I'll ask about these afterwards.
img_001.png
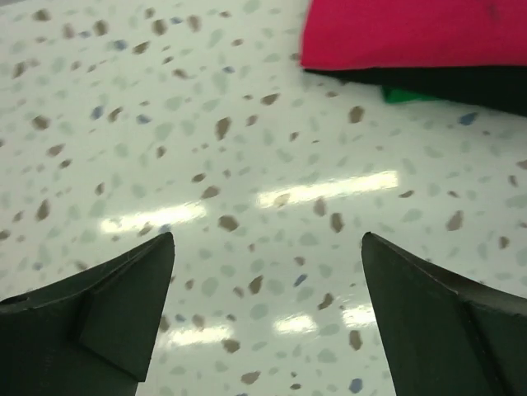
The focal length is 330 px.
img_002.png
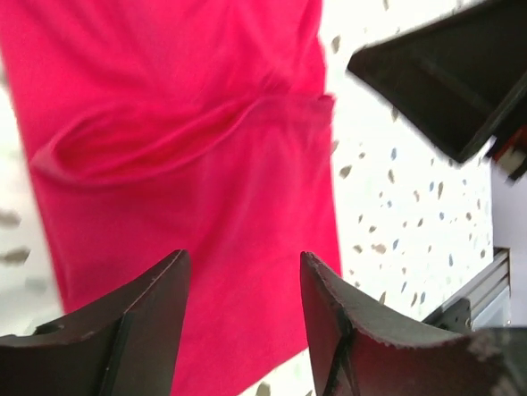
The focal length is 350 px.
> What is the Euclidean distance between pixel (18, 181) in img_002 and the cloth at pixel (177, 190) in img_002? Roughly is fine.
about 8 cm
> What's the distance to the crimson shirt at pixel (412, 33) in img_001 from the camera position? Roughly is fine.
about 26 cm
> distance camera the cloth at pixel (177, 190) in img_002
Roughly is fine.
about 21 cm
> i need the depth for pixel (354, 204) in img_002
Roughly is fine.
about 35 cm
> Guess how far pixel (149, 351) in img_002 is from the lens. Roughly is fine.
about 9 cm
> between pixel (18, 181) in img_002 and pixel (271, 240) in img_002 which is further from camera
pixel (271, 240) in img_002
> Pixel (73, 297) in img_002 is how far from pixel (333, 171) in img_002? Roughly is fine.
about 24 cm
